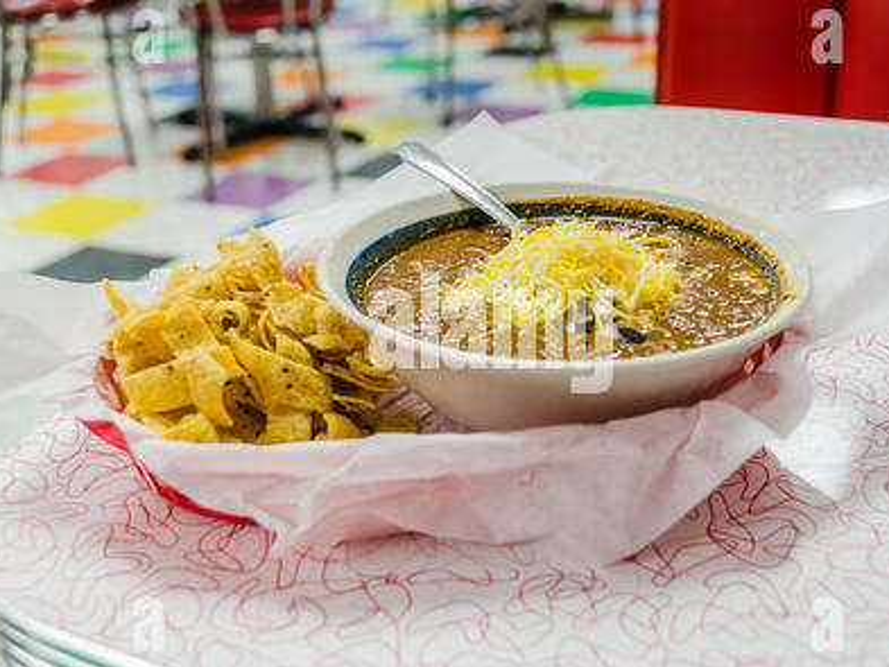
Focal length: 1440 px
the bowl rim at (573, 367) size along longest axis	15.6 cm.
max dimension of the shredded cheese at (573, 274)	7.9 cm.
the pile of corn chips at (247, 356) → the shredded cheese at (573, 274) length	11.1 cm.
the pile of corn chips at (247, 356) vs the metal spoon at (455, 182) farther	The metal spoon.
